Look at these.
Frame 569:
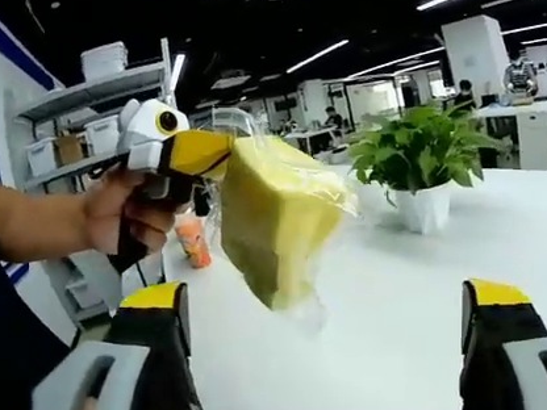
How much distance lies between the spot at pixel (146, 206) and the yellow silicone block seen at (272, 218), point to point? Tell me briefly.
roughly 0.174 m

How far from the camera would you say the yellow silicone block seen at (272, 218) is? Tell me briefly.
Maybe 0.131 m.

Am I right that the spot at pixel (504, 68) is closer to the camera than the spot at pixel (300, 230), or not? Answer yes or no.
No.

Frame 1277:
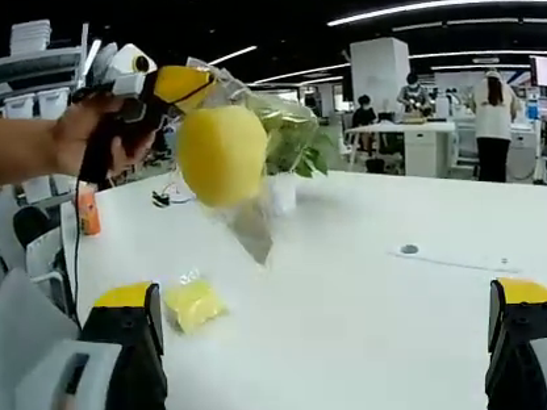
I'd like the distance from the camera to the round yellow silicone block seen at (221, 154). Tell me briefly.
Depth: 0.186 m.

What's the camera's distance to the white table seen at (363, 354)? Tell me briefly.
Roughly 0.322 m from the viewpoint.

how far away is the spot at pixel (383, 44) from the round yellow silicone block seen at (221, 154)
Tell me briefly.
I'd say 6.024 m.

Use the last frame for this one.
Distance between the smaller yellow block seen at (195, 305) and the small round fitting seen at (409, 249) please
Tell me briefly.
About 0.441 m, straight-line.

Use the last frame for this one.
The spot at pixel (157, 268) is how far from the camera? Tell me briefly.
Roughly 0.615 m.

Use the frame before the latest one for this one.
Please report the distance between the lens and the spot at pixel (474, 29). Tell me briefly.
Close to 3.436 m.

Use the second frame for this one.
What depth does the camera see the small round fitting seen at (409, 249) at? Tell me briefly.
Roughly 0.543 m.

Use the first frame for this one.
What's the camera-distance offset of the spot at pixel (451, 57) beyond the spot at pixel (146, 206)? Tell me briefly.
About 3.844 m further away.

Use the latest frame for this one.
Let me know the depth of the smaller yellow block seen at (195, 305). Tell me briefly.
I'd estimate 0.419 m.

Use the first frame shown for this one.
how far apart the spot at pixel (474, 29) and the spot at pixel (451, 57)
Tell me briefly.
approx 0.799 m

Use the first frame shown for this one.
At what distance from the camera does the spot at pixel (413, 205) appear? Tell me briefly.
The spot at pixel (413, 205) sits about 0.615 m away.

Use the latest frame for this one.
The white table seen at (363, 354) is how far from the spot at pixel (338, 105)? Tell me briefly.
Somewhere around 5.877 m.

